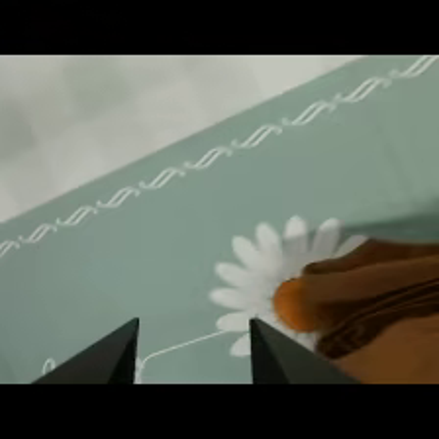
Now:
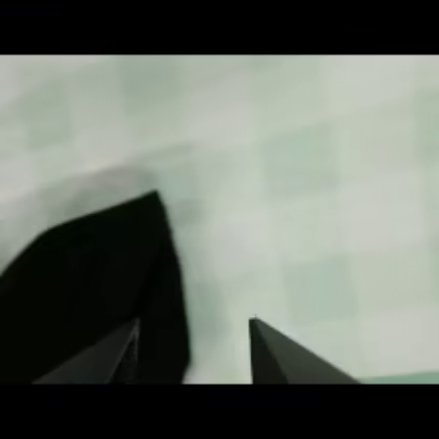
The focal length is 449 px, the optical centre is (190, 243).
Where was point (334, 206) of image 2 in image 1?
out of view
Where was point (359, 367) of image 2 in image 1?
[264, 89]
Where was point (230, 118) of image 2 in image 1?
out of view
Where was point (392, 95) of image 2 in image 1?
out of view
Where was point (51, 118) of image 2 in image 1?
out of view
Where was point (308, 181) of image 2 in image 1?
out of view
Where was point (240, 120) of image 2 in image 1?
out of view
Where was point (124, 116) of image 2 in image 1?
out of view
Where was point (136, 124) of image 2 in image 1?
out of view
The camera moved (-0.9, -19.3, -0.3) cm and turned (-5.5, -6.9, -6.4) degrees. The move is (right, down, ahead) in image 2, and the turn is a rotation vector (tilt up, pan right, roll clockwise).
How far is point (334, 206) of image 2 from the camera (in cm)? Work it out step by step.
Same point in image 1: out of view, so can't triangulate
Depth ≈ 25.7 cm
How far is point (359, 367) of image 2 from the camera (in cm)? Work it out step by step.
Same point in image 1: (264, 89)
Lens distortion: small
With the camera's turn undone = (264, 89) rotated by (5.5, 6.9, 6.4) degrees = (346, 47)
Disparity in y = 47 - 367 = -320 px
Pixels from centre = 47 - 243 = -196 px
Depth = (focal length × move down - pixels from centre × move ahead) / disparity = (449 × (-19.3) - (-196) × (-0.3)) / (-320) = (-8665.7 - 58.8) / (-320) = -8724.5 / (-320) = 27.3 cm
